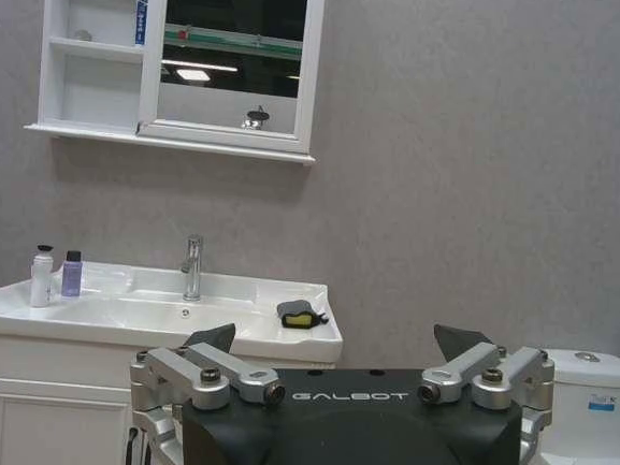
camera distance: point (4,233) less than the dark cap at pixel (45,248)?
no
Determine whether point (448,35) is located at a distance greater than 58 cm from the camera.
yes
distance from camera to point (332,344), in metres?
roughly 0.853 m
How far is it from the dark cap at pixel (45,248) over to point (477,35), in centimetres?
roughly 132.7 cm
